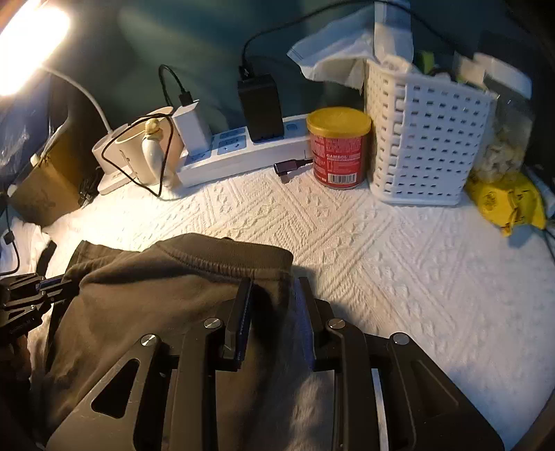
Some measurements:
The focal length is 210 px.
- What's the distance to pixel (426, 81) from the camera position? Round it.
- 0.08m
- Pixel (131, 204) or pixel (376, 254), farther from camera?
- pixel (131, 204)
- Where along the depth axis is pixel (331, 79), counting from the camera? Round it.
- 0.15m
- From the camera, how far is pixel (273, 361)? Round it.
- 0.11m
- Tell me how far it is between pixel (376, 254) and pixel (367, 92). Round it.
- 0.14m
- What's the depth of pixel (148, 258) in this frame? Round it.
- 0.14m
